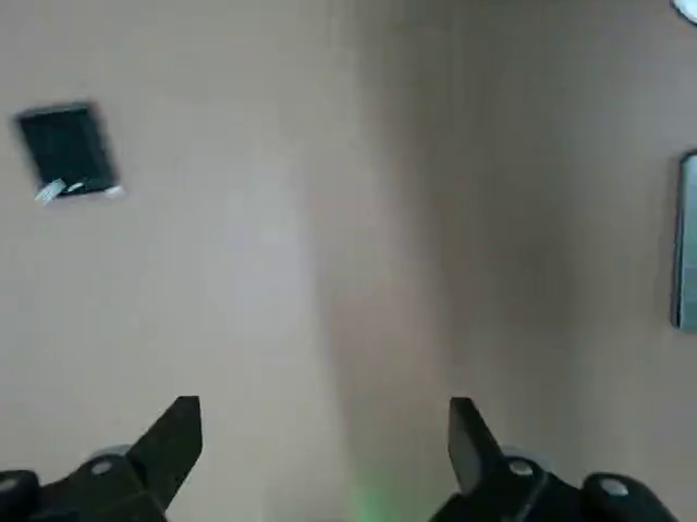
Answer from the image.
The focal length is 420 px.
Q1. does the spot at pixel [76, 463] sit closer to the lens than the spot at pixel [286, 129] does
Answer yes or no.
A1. No.

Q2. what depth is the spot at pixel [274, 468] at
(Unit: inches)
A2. 22.4

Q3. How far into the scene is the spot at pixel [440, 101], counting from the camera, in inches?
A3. 16.6

